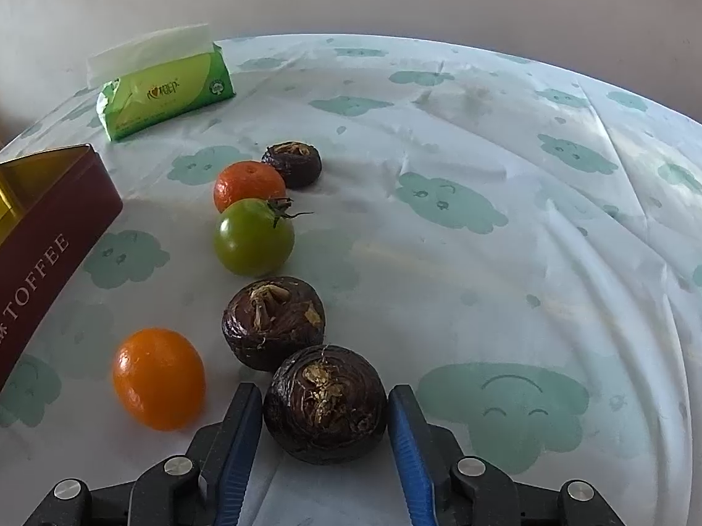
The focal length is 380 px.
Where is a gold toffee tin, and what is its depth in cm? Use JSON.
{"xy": [31, 248], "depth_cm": 16.4}
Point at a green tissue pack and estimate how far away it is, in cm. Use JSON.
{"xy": [163, 91], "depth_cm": 29.8}
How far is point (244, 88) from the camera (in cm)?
34.7
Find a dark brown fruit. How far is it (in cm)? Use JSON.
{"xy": [325, 412], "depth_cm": 10.7}
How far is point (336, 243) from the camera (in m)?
0.186
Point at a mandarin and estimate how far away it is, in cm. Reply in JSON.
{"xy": [245, 184], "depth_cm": 18.2}
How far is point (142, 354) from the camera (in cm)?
12.0
